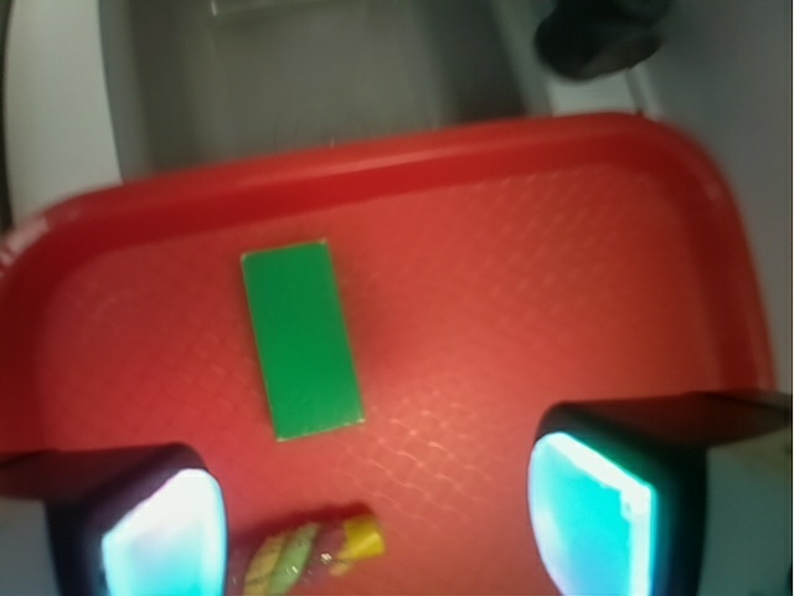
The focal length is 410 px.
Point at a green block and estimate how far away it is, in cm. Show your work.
Location: (302, 338)
Edges: (283, 247), (321, 432)
Size in pixels = sqrt((321 - 283)**2 + (432 - 247)**2) = 189 px
Physical size ~ 6.1 cm
Distance from the camera = focal length * physical size / size in pixels = 410 * 6.1 / 189 = 13.2 cm
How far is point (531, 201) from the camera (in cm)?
15.9
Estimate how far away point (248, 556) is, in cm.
13.0
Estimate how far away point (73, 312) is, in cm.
13.4
